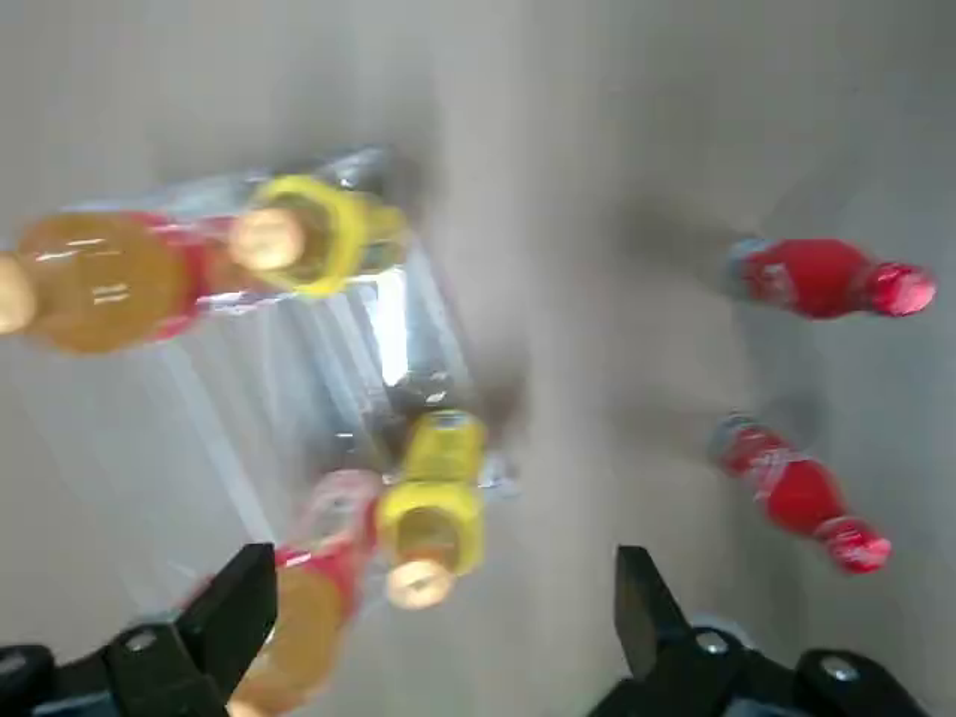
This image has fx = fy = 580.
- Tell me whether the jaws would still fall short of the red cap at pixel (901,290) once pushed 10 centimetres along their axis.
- Yes
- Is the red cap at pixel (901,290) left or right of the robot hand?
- Right
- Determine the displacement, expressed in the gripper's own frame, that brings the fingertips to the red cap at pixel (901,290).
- 22.5 centimetres right, 7.2 centimetres up and 15.7 centimetres forward
